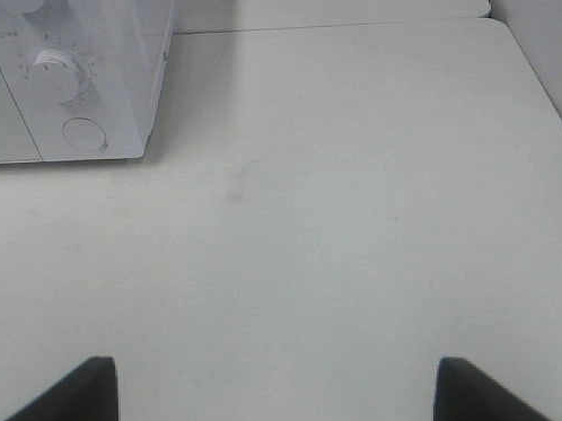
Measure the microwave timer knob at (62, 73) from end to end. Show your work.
Physical span ≈ 4.0 cm
Edges: (33, 84), (83, 66)
Span in the image = √((83 - 33)² + (84 - 66)²) = 53 px
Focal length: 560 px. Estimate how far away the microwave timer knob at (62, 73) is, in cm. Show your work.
Distance from the camera = focal length · physical span / span in the image = 560 · 4.0 / 53 = 42.3 cm
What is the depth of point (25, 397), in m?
0.372
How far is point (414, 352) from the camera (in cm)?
38.4
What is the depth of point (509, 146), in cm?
53.0
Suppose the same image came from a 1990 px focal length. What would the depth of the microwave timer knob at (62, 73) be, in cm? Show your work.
Distance from the camera = focal length · physical span / span in the image = 1990 · 4.0 / 53 = 150.2 cm
